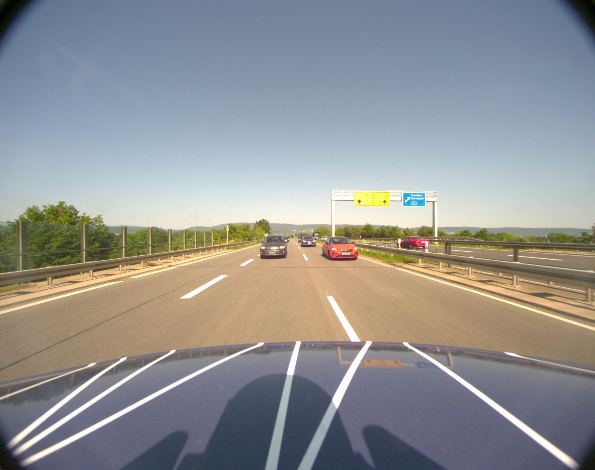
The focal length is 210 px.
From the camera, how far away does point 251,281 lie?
7834 millimetres

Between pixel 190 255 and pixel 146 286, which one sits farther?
pixel 190 255

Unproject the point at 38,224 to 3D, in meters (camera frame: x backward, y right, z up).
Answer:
(-22.23, -27.65, 1.40)

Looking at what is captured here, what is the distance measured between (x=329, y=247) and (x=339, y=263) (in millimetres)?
2505

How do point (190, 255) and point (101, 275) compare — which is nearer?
point (101, 275)

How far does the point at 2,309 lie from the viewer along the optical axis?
16.7 ft

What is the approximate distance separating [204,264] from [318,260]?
23.5 feet

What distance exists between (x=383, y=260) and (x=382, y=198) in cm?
2089

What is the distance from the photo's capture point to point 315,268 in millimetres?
10147

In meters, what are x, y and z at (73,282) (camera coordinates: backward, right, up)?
(-7.74, -8.36, -1.67)

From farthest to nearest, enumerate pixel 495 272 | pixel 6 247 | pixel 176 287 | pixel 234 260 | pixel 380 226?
pixel 380 226, pixel 6 247, pixel 234 260, pixel 176 287, pixel 495 272

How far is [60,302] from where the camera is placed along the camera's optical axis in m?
5.71

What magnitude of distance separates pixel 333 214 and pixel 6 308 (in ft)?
92.5

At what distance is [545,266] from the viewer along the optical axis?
1068 cm

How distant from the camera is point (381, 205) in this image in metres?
30.2

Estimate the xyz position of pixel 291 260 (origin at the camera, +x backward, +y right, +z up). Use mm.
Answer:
(-14200, -500, -1573)

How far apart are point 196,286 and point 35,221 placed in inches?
1129

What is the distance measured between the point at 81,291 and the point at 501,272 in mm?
12240

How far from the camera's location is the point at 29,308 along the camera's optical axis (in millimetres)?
5275

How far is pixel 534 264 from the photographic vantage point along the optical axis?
11.4m

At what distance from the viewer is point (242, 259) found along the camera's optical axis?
1544 centimetres

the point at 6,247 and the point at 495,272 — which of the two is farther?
the point at 6,247

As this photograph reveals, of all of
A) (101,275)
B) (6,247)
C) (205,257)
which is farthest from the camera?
(6,247)
